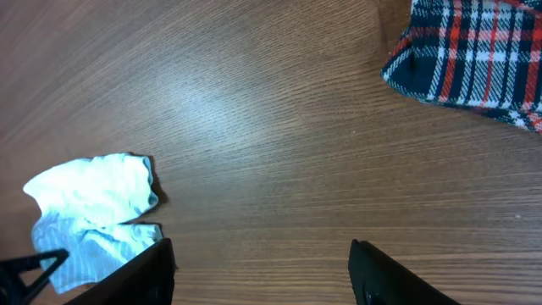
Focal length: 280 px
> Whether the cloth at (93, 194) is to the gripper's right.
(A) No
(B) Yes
A
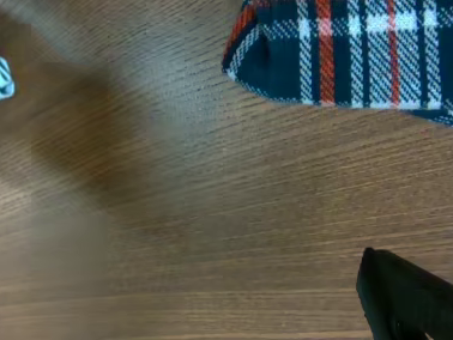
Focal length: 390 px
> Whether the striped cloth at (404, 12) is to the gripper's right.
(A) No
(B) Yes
B
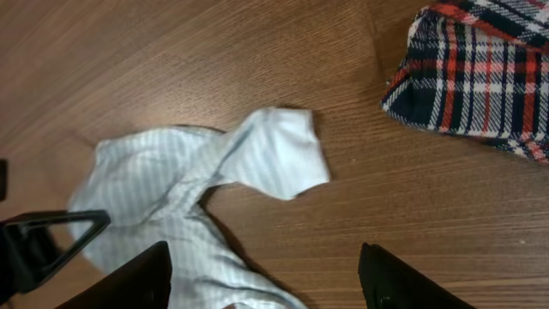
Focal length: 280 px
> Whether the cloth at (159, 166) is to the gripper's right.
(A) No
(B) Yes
A
